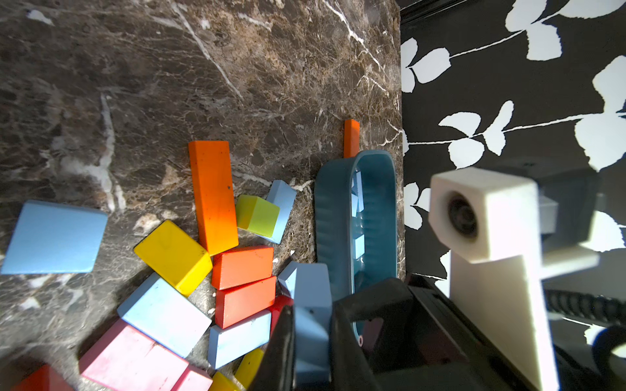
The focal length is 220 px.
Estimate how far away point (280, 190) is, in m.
0.238
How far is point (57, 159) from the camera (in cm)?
12.5
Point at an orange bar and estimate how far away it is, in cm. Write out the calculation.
Location: (209, 153)
Opposite edges: (208, 141), (220, 252)
Size in the image = √((220 − 208)² + (252 − 141)²) = 112 px
True size ≈ 8.7 cm
Depth = focal length × true size ÷ size in the image = 220 × 8.7 ÷ 112 = 17.1 cm
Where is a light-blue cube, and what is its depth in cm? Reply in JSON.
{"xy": [57, 234], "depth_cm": 10.7}
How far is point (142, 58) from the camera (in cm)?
15.4
